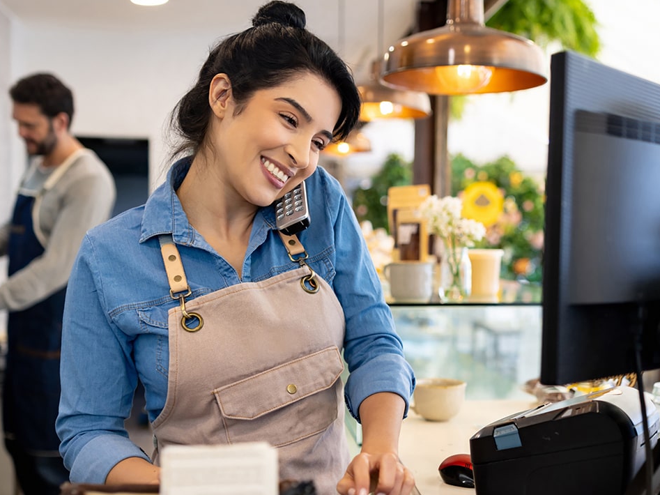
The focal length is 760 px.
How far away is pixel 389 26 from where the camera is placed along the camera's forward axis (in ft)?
18.2

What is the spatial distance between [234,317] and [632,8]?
502cm

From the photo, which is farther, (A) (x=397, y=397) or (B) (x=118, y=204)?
(B) (x=118, y=204)

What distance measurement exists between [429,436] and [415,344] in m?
0.87

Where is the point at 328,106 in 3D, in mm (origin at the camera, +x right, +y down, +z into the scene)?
(-1, -224, 1209)

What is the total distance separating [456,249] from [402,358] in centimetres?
144

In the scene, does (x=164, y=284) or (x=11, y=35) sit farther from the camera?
(x=11, y=35)

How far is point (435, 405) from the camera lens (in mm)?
1635

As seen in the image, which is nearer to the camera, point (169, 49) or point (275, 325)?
point (275, 325)

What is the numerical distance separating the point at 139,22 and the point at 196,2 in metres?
0.79

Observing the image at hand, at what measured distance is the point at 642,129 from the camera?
793 mm

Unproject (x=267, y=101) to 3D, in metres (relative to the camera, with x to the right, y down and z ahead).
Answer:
(-0.09, -0.22, 1.16)

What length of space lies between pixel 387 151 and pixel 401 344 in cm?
950

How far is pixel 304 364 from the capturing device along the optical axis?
3.89 ft

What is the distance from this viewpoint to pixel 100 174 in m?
2.98

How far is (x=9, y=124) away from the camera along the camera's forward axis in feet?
17.7

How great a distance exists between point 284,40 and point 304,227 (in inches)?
11.8

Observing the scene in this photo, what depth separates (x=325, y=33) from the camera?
5883 millimetres

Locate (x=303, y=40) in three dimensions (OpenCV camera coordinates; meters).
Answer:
(-0.04, -0.33, 1.22)

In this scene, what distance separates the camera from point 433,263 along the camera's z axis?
8.14 ft

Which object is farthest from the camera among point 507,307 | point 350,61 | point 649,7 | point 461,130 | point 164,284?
point 461,130

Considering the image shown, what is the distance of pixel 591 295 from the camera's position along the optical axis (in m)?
0.77

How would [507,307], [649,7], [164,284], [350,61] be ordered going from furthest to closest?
[350,61], [649,7], [507,307], [164,284]
